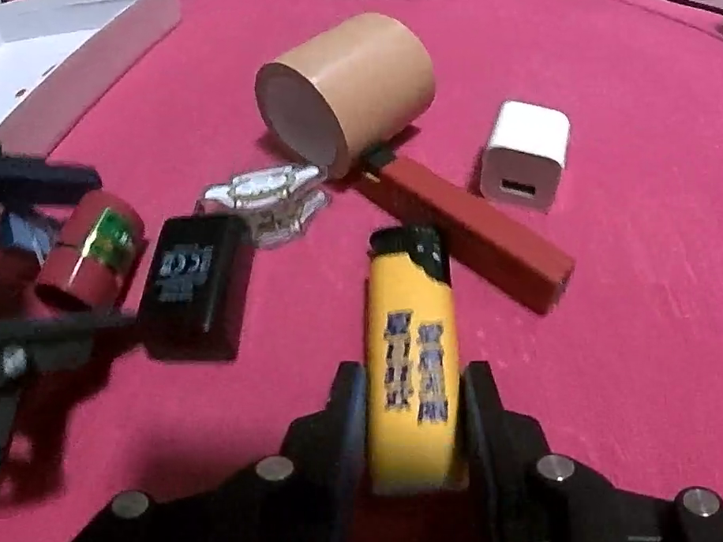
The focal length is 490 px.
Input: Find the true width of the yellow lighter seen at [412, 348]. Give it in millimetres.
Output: 24mm or so.
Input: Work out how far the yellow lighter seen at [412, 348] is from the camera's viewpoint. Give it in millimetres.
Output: Roughly 121mm from the viewpoint.
